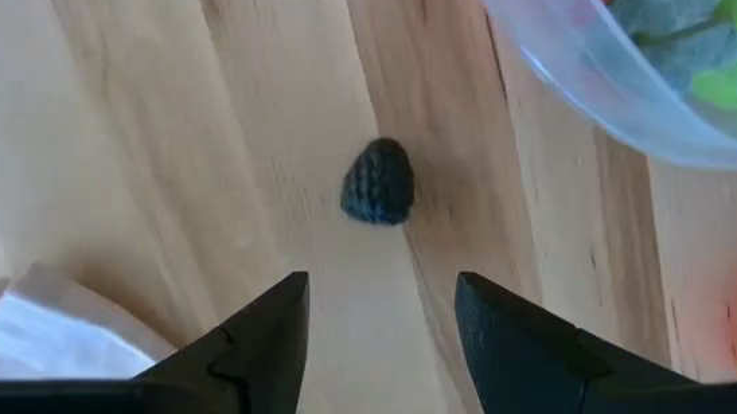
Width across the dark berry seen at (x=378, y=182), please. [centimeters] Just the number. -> 2.2
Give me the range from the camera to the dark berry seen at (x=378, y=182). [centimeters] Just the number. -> 13.4
